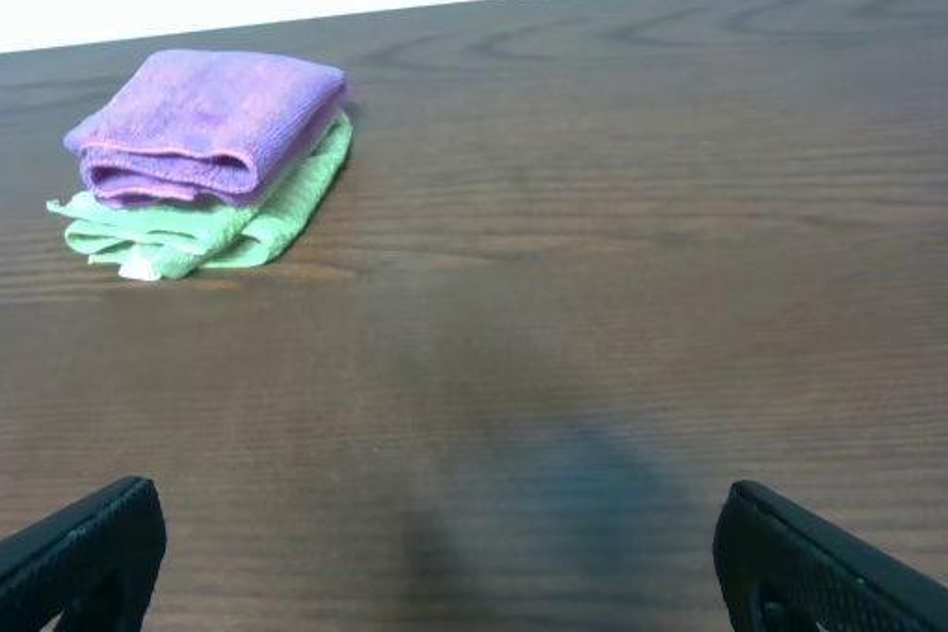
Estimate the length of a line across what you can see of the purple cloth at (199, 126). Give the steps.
Real size ~ 13.6 cm
Endpoints: (71, 131), (325, 123)
Size in the image = sqrt((325 - 71)**2 + (131 - 123)**2) = 254 px
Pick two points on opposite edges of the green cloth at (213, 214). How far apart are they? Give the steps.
Real size ~ 14.5 cm
Endpoints: (87, 254), (334, 178)
Size in the image = sqrt((334 - 87)**2 + (254 - 178)**2) = 258 px
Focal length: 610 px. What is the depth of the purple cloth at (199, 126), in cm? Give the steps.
Depth = focal length * real size / size in the image = 610 * 13.6 / 254 = 32.7 cm
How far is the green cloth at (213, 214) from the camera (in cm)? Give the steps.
Depth = focal length * real size / size in the image = 610 * 14.5 / 258 = 34.3 cm
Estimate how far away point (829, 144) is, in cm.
36.2
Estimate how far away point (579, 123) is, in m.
0.40
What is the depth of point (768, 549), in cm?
8.1
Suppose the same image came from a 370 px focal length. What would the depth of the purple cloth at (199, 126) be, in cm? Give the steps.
Depth = focal length * real size / size in the image = 370 * 13.6 / 254 = 19.8 cm
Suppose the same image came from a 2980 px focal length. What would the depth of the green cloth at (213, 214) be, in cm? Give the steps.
Depth = focal length * real size / size in the image = 2980 * 14.5 / 258 = 167.5 cm
